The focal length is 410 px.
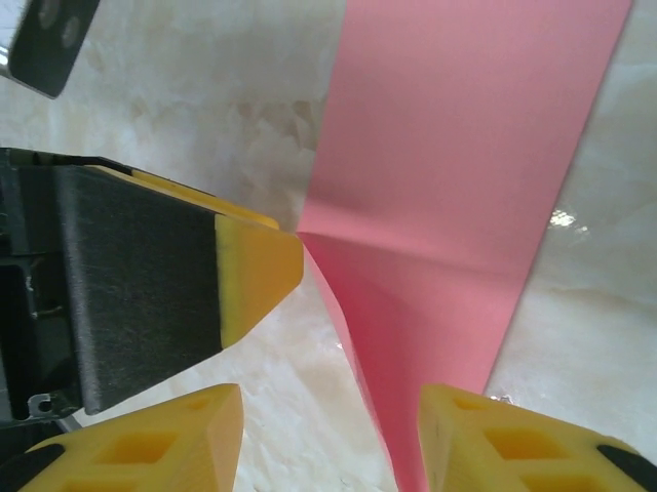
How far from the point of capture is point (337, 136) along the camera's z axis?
16.5 centimetres

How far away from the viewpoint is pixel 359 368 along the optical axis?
0.168 metres

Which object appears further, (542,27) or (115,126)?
(115,126)

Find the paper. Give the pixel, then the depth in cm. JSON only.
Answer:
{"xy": [462, 154], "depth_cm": 13.7}

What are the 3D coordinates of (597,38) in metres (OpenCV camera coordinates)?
(0.076, -0.060, 0.113)

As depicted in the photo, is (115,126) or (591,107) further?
(115,126)

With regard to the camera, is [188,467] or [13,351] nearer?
[188,467]

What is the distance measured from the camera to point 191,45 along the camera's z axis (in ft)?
0.694

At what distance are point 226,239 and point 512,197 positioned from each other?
9.0cm

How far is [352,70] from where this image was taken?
6.23 inches

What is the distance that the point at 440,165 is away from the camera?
0.141 meters

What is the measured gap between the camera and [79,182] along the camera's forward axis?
83 mm

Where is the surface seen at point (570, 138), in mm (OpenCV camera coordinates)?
(71, -33, 118)

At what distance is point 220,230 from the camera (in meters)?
0.097

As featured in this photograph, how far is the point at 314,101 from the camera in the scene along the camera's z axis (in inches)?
6.70

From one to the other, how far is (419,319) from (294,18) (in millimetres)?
136

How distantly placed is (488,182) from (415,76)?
47mm

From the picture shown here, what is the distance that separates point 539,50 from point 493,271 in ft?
0.227
